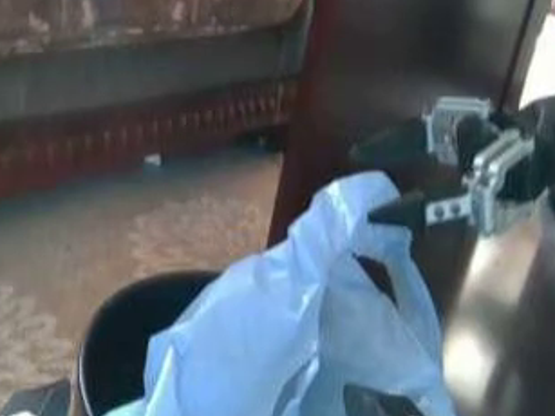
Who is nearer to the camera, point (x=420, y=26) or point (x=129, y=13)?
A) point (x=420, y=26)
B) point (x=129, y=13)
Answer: B) point (x=129, y=13)
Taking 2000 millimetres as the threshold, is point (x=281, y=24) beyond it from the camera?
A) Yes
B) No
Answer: B) No
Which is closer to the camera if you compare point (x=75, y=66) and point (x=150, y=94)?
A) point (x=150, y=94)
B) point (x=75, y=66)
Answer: B) point (x=75, y=66)
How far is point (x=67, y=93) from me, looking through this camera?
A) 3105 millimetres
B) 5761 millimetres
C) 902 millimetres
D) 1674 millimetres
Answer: C) 902 millimetres
